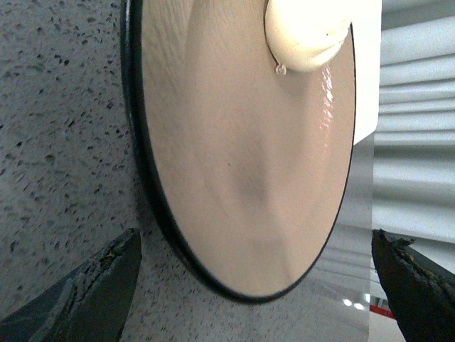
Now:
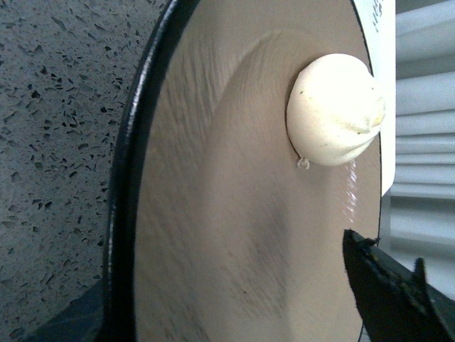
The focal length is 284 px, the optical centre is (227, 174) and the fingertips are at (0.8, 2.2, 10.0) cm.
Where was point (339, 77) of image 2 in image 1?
out of view
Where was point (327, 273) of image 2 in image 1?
[304, 173]
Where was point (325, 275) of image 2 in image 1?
[302, 174]
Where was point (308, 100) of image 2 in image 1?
[282, 2]
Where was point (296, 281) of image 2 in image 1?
[275, 174]
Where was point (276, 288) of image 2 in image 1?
[256, 173]
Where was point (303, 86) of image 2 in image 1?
out of view
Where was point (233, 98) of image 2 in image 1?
out of view
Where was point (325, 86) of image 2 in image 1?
out of view
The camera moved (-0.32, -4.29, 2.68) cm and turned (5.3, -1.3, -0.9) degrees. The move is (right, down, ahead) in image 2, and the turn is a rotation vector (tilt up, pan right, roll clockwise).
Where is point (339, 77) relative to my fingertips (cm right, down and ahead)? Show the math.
Match in image 1: out of view, so can't triangulate
Depth by eye: about 12.9 cm
Right of the camera = (x - centre x) * depth / focal length = (339 - 227) * 12.9 / 284 = 5.1 cm
Down from the camera = (y - centre y) * depth / focal length = (77 - 174) * 12.9 / 284 = -4.4 cm
Offset = (right, down, depth) - fingertips = (5.1, -4.4, 12.9) - (0.8, 2.2, 10.0) = (4.3, -6.6, 2.9) cm
Between the fingers? no
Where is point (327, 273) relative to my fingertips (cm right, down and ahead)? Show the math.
Match in image 1: (304, 173)
Lens distortion: small
Without the rotation = (304, 173) rotated by (-5.3, 1.3, 0.9) degrees = (311, 201)
Parallax in y = 201 - 273 = -72 px
Pixels from centre = 201 - 174 = 27 px
Depth = (focal length * move down - pixels from centre * move ahead) / parallax = (284 * (-4.29) - 27 * 2.68) / (-72) = (-1218.36 - 72.36) / (-72) = -1290.72 / (-72) = 17.9 cm
Right of the camera = (x - centre x) * depth / focal length = (327 - 227) * 17.9 / 284 = 6.3 cm
Down from the camera = (y - centre y) * depth / focal length = (273 - 174) * 17.9 / 284 = 6.2 cm
Offset = (right, down, depth) - fingertips = (6.3, 6.2, 17.9) - (0.8, 2.2, 10.0) = (5.5, 4.0, 7.9) cm
Between the fingers? no
